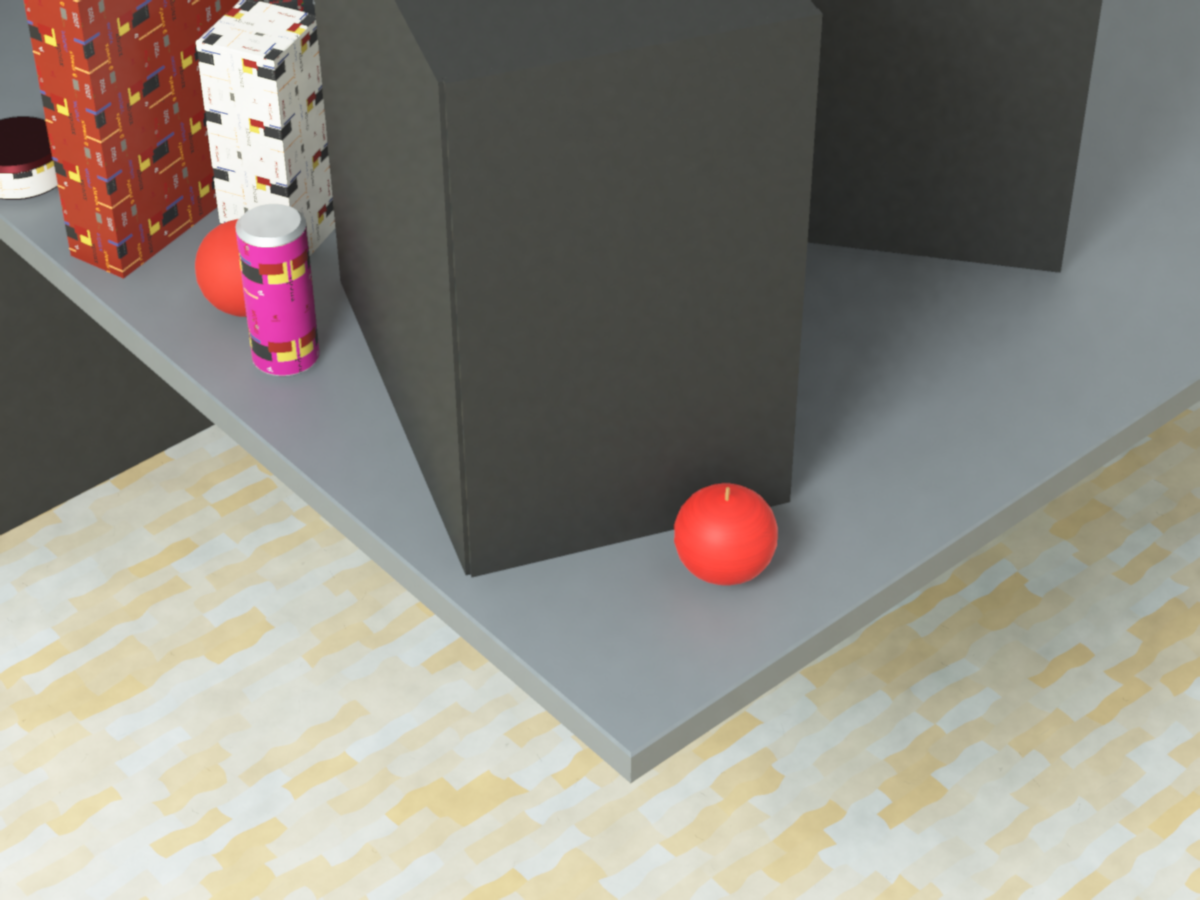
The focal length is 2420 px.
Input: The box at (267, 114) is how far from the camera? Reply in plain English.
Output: Measured from the camera, the box at (267, 114) is 190 cm away.
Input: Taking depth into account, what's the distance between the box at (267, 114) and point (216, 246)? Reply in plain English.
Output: The distance separating the box at (267, 114) and point (216, 246) is roughly 11 cm.
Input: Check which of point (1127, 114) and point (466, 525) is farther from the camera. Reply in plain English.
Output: Of point (1127, 114) and point (466, 525), the more remote from the camera is point (1127, 114).
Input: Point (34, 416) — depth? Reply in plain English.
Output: The distance between the lens and point (34, 416) is 262 cm.
